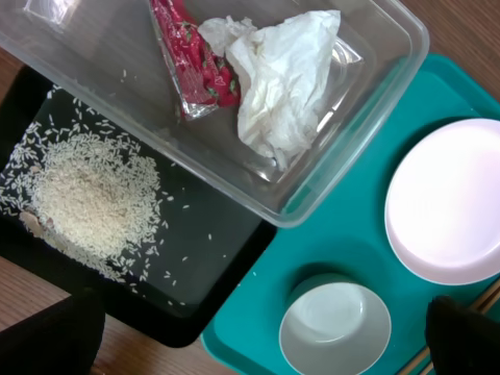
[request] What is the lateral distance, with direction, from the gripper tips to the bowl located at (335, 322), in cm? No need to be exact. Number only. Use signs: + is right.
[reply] 8
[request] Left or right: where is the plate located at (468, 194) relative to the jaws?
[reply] right
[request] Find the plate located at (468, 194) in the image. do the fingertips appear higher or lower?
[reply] lower
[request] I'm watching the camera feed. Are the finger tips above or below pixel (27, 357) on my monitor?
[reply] above
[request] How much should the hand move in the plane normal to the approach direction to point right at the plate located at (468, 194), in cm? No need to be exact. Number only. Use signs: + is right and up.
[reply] (23, -10)
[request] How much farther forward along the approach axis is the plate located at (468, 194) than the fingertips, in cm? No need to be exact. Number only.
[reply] 27
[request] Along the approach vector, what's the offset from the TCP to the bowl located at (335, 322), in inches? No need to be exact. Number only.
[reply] 9
